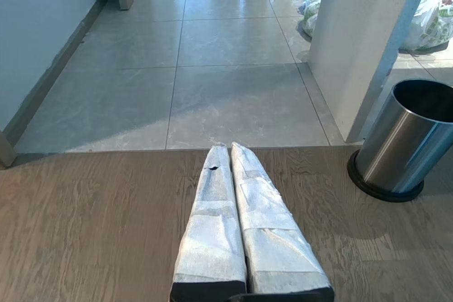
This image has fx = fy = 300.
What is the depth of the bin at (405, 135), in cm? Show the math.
True size ≈ 18.6 cm
Endpoints: (378, 116), (438, 159)
Size in the image = √((438 − 378)² + (159 − 116)²) = 74 px
Depth = focal length × true size / size in the image = 300 × 18.6 / 74 = 75.4 cm
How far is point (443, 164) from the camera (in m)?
0.994
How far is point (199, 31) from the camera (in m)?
1.780
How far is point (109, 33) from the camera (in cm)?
180.4
